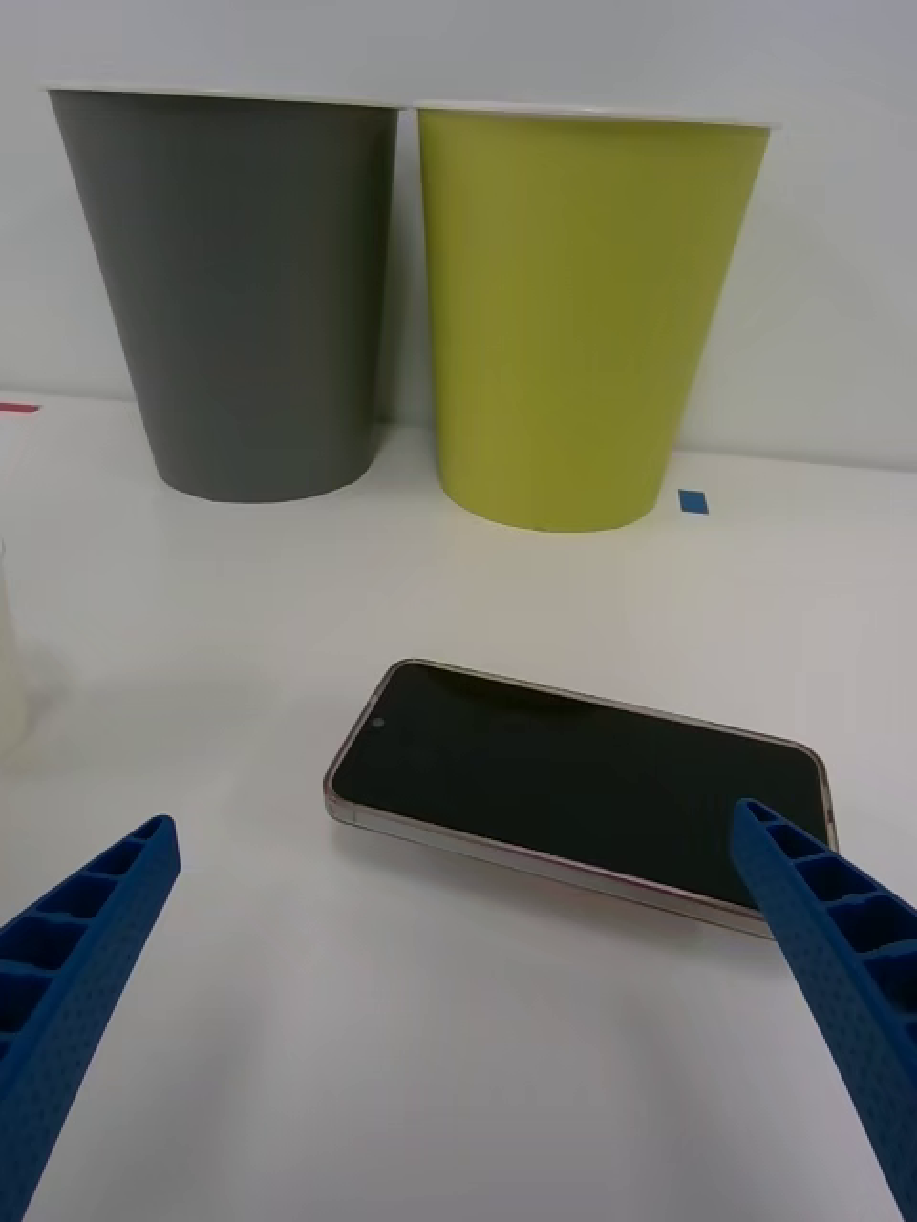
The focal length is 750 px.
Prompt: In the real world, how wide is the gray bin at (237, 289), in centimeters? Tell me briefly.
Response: For the gray bin at (237, 289), the width is 17.0 centimeters.

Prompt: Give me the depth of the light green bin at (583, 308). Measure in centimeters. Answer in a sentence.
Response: The range from the camera to the light green bin at (583, 308) is 39.9 centimeters.

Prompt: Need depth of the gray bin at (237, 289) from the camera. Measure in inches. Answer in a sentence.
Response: Relative to the camera, the gray bin at (237, 289) sits at a depth of 16.5 inches.

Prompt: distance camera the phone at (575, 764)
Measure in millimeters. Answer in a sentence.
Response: In camera coordinates, the phone at (575, 764) has a depth of 257 millimeters.

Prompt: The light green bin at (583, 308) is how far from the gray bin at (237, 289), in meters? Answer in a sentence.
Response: The estimated distance from the light green bin at (583, 308) to the gray bin at (237, 289) is 0.193 meters.

